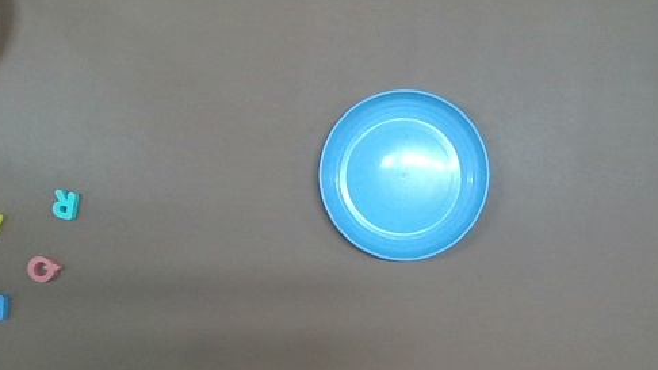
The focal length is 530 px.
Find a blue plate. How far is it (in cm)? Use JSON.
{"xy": [405, 174], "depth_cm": 62.7}
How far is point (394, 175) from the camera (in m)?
0.628
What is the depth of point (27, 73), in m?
0.636
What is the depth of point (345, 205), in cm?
62.5
